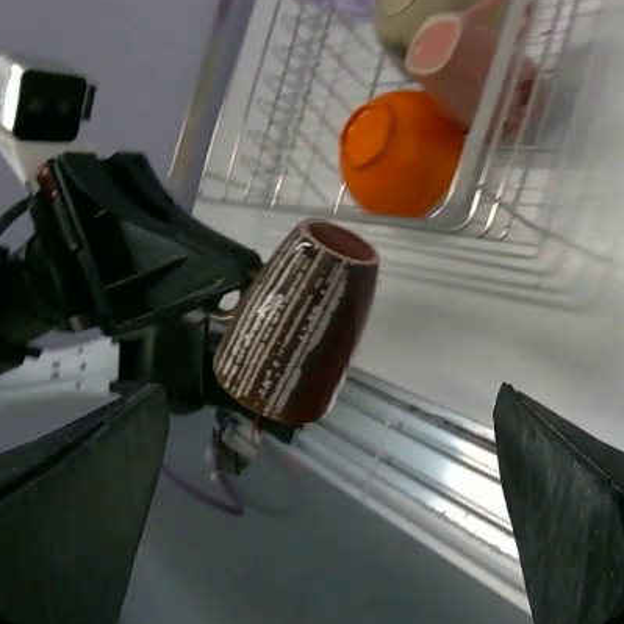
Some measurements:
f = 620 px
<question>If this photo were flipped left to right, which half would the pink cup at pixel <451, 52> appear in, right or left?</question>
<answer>left</answer>
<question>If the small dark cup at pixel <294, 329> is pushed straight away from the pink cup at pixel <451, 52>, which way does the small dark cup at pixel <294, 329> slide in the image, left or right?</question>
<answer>left</answer>
